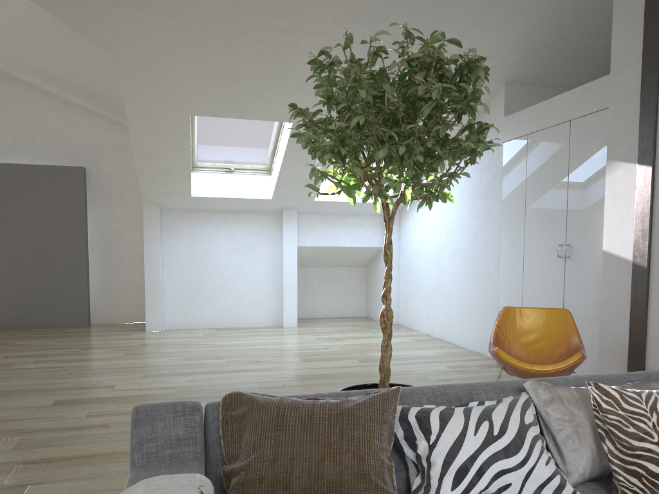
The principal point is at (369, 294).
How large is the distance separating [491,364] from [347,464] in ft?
14.4

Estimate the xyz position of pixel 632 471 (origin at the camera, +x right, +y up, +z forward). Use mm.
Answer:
(790, -531, 1714)

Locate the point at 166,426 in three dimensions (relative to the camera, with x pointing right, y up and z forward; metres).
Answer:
(-0.59, -0.39, 1.67)

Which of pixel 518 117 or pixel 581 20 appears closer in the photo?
pixel 581 20

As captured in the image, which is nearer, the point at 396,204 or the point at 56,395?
the point at 396,204

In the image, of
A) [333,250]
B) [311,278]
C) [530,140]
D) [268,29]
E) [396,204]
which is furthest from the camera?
[311,278]

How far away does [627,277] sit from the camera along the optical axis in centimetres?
399

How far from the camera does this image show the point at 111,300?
27.7 feet

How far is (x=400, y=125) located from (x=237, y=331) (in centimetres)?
609

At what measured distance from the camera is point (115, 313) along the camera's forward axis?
8.49m

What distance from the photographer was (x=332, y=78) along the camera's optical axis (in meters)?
2.09

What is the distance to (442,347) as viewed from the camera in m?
6.70

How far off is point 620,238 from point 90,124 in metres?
7.39

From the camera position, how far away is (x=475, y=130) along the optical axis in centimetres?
213

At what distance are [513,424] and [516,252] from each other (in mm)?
4062

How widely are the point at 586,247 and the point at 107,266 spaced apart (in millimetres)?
6763

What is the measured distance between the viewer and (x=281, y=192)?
765cm

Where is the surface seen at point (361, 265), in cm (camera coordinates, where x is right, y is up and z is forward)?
(-13, 47, 951)

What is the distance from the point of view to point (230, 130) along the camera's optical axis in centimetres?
682

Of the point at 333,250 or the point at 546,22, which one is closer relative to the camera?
the point at 546,22

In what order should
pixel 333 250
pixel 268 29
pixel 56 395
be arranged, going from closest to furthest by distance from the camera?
pixel 56 395, pixel 268 29, pixel 333 250

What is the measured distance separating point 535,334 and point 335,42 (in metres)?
3.03

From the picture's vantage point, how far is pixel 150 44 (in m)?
4.80
